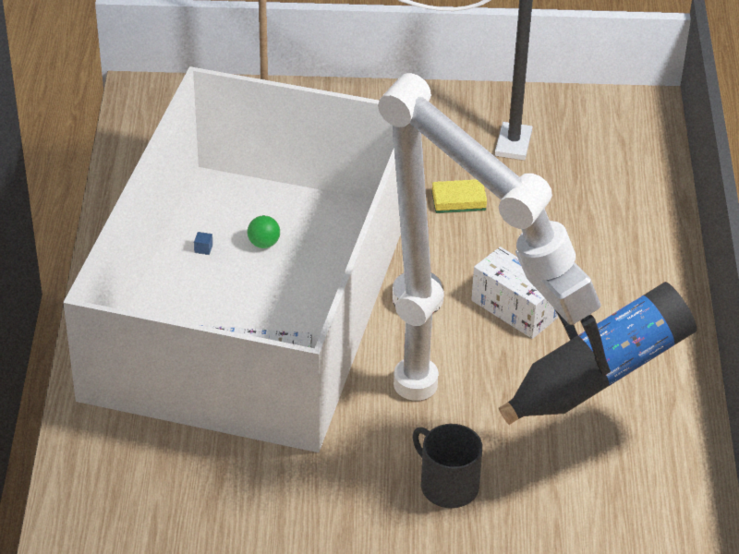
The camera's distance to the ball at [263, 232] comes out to 3.38 m.
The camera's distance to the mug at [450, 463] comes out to 3.07 m.
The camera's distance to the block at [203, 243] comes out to 3.39 m.
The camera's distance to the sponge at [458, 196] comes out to 3.49 m.
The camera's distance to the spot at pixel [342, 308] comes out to 3.05 m.
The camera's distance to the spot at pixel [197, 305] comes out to 3.32 m.
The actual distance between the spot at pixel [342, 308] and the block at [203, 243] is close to 0.43 m.
